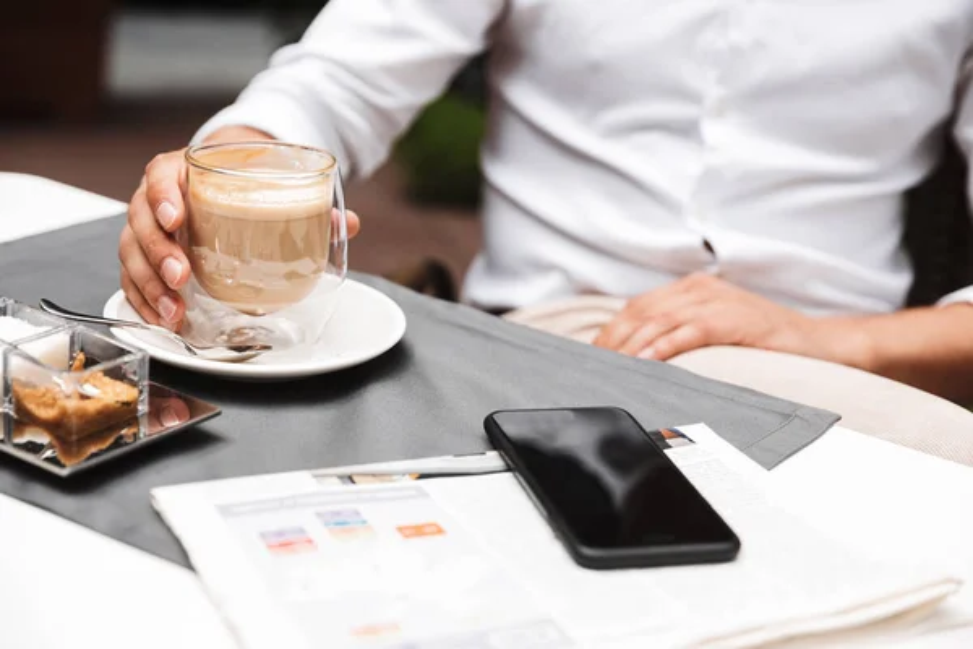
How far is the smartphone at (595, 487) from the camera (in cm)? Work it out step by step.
Opposite edges: (485, 418), (736, 556)
Actual size across the line of sight ≈ 13.0 cm
Size in pixels = sqrt((736 - 485)^2 + (556 - 418)^2) = 286 px
Focal length ≈ 2190 px
Depth = focal length * actual size / size in pixels = 2190 * 13.0 / 286 = 99.5 cm
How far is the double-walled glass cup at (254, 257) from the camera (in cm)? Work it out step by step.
Opposite edges: (264, 142), (264, 348)
Actual size across the line of sight ≈ 10.7 cm
Size in pixels = 348 - 142 = 206 px
Depth = focal length * actual size / size in pixels = 2190 * 10.7 / 206 = 113.8 cm
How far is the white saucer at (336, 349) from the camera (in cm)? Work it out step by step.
Opposite edges: (112, 334), (406, 321)
Actual size across the line of sight ≈ 15.3 cm
Size in pixels = sqrt((406 - 112)^2 + (334 - 321)^2) = 294 px
Depth = focal length * actual size / size in pixels = 2190 * 15.3 / 294 = 114.0 cm
